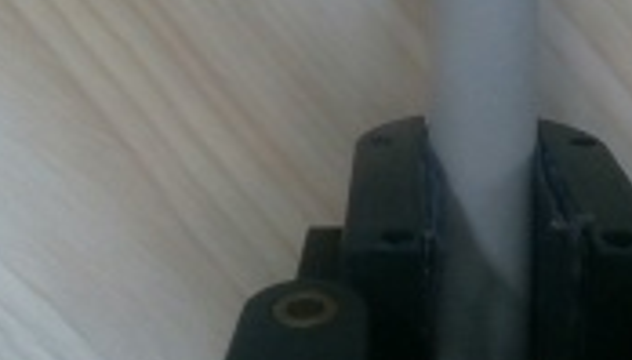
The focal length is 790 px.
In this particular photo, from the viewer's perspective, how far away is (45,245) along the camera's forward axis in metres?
0.113

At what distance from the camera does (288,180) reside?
0.115 meters

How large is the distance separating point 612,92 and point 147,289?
0.247 feet

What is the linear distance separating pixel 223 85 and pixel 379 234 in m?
0.049

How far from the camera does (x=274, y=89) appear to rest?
11.8cm

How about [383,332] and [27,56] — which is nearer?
[383,332]

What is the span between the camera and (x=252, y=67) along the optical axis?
0.387ft

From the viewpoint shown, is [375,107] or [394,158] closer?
[394,158]

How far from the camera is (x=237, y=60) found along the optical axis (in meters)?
0.118

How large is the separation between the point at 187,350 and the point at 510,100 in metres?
0.056

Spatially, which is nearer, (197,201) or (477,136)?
(477,136)

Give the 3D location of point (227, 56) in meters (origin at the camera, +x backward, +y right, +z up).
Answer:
(-0.118, -0.013, 0.018)

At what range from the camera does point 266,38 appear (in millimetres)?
119

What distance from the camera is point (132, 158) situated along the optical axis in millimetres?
115

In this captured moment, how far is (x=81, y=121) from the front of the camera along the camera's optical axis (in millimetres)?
116

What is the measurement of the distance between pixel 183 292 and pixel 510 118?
0.173 feet

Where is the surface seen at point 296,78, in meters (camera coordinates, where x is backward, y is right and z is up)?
(-0.118, -0.003, 0.015)

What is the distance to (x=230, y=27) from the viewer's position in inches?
4.68

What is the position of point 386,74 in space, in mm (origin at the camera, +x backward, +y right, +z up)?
(-119, 11, 16)

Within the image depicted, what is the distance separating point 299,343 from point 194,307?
0.155 ft
